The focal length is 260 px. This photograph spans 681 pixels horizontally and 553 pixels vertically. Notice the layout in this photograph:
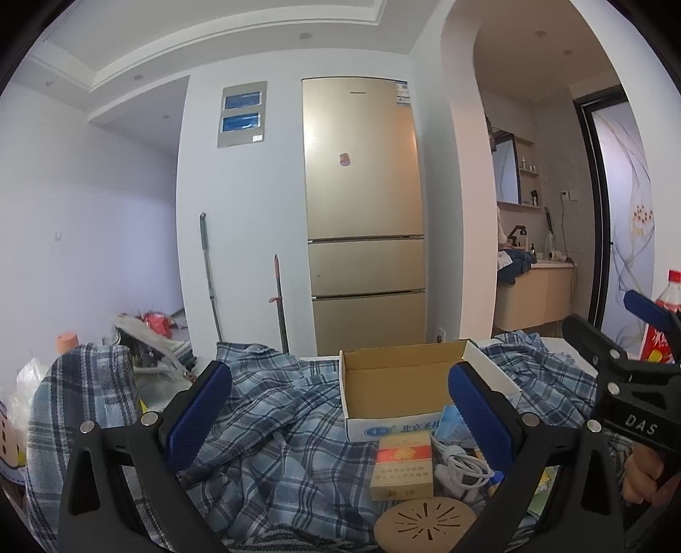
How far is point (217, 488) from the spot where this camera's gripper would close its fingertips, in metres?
0.191

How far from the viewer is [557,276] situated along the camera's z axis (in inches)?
50.84

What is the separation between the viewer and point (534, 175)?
1.587 meters

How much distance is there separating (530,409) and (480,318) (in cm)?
116.4

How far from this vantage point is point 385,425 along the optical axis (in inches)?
10.36

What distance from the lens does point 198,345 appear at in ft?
5.417

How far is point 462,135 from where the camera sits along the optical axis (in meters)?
1.118

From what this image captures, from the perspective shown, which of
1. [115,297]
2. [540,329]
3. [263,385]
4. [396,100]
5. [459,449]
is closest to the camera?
[459,449]

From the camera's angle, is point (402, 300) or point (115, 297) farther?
point (115, 297)

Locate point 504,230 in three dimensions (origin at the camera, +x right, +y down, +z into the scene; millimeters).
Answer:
(1223, -423, 1646)

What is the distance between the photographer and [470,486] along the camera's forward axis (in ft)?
0.520

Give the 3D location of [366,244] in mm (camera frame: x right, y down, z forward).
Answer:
(113, -181, 1111)

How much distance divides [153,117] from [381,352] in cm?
302.6

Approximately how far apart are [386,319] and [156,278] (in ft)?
9.892

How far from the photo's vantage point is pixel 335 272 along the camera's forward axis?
44.24 inches

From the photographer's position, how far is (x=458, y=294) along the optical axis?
1317 millimetres

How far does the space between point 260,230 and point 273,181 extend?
0.320 m

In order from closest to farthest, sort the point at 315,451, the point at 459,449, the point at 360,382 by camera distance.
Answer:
the point at 459,449, the point at 315,451, the point at 360,382

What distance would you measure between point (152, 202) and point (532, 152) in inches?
163.25

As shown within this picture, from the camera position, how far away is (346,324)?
1.167m

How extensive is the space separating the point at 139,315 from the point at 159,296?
0.434m

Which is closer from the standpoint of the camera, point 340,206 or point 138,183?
point 340,206

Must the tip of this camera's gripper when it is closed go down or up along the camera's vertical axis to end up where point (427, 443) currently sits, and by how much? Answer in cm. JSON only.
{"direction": "down", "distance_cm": 12.7}

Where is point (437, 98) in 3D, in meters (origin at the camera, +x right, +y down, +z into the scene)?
(0.585, -1.138, 1.195)

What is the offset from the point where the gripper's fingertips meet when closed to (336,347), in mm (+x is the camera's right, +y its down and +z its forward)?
(-18, 244, 1057)

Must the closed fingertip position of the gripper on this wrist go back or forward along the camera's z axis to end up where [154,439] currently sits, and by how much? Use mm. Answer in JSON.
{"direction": "back", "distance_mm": 77}

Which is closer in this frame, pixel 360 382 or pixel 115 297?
pixel 360 382
